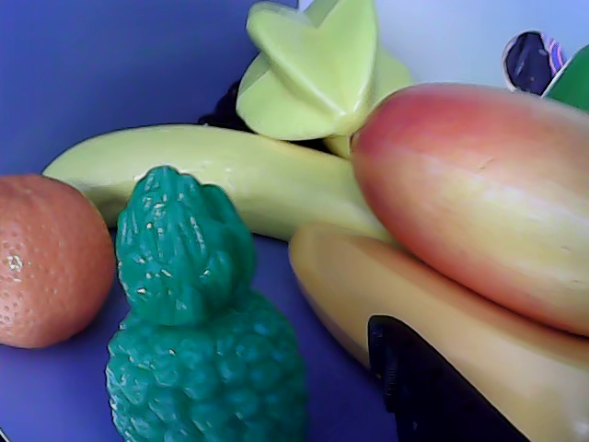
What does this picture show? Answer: It shows a close-up of a group of colourful toy-like fruits on a blue surface.
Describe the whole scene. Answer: Several artificial-looking fruits lie close together on a blue surface, including a green pineapple, an orange, a starfruit and some long yellowish fruits. A large red and yellow fruit sits on the right, and a black pointed part pokes in from the bottom edge.
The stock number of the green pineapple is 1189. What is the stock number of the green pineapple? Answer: The green pineapple's stock number is 1189.
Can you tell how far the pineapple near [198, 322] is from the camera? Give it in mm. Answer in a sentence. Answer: I'd estimate 107 mm.
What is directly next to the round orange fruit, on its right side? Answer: The green toy pineapple is next to the round orange fruit, with the end of a long yellow-green fruit just above it.
